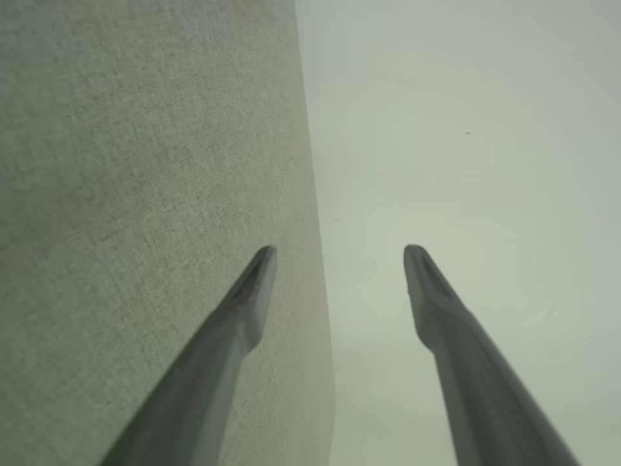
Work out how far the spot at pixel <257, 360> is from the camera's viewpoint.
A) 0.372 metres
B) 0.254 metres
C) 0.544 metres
B
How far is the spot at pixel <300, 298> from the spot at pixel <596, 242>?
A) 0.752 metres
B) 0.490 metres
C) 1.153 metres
B
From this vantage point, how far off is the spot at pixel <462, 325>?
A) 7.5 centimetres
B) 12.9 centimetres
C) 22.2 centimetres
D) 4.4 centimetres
A
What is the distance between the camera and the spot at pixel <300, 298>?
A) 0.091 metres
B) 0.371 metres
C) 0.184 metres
B
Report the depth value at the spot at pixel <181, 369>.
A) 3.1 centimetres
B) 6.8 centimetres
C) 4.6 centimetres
B
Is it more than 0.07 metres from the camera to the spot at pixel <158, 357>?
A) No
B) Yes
B
